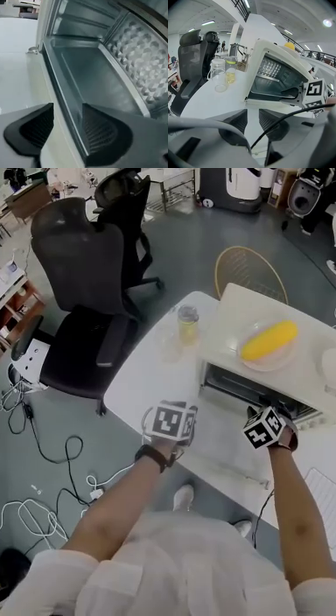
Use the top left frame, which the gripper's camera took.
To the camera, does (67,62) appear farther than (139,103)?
No

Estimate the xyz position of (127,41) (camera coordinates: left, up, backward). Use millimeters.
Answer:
(-150, 131, -247)

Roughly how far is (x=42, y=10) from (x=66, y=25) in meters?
0.067

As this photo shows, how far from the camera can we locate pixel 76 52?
21.3 cm

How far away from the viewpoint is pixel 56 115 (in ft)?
0.542

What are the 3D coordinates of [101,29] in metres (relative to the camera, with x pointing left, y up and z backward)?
(-0.066, 0.174, -0.238)

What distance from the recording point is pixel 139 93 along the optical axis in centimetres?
25.7

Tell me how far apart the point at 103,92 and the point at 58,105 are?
10.6 cm

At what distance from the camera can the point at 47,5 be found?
0.102 m

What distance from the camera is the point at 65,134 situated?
6.18 inches

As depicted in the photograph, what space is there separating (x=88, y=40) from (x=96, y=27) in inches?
1.92

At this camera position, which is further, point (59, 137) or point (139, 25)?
point (139, 25)

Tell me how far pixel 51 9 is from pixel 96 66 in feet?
0.582

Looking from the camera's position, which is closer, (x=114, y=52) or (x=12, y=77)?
(x=12, y=77)

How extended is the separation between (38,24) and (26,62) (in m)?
0.104

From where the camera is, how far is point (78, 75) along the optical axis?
184mm

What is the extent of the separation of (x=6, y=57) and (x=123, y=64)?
366mm

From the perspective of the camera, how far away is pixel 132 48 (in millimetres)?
245

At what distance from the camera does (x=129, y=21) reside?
0.703 feet

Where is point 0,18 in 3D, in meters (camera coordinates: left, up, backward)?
(0.393, 0.292, -0.192)

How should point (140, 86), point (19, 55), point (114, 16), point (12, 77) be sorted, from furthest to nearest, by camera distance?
point (140, 86), point (114, 16), point (19, 55), point (12, 77)

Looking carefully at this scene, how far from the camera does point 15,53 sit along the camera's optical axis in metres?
0.172

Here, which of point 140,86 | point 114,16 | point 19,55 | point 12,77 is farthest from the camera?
point 140,86
